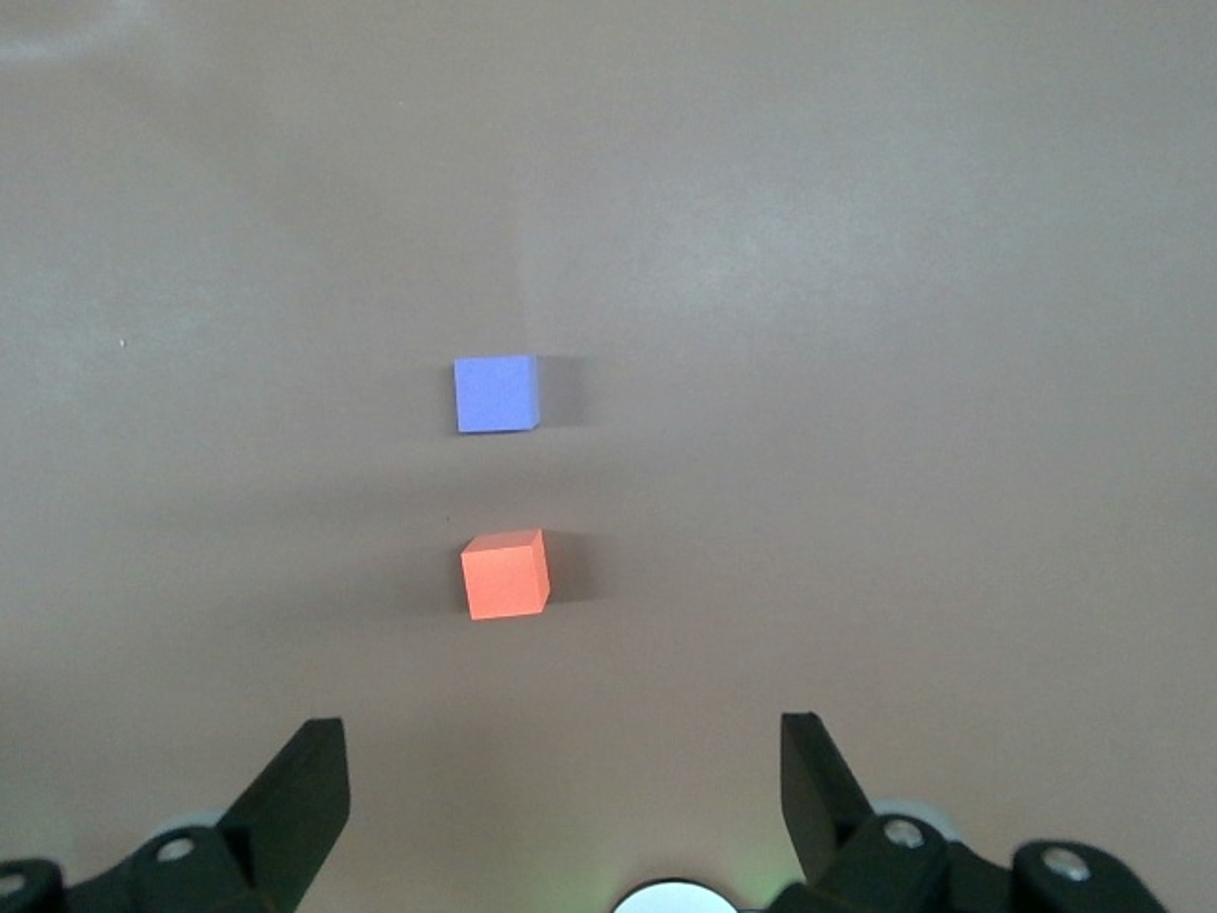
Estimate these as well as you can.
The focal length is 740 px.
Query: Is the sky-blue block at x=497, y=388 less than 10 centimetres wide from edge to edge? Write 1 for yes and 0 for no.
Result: 1
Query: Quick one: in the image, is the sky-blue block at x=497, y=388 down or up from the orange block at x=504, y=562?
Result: Up
